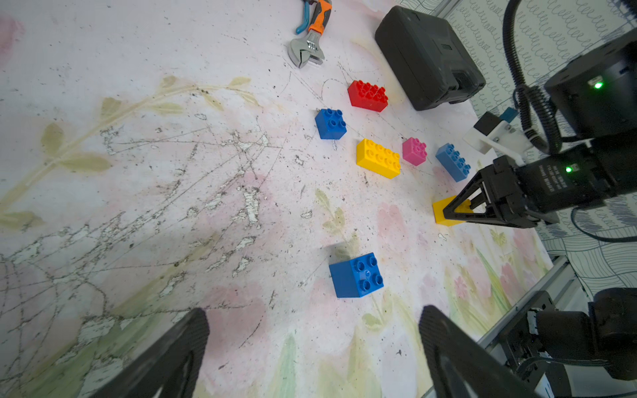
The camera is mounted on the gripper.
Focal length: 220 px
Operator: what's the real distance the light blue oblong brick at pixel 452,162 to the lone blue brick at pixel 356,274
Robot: 32.2cm.
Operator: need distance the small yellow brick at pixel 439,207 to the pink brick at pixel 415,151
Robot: 9.2cm.
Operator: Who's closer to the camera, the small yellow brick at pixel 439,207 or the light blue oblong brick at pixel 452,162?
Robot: The small yellow brick.
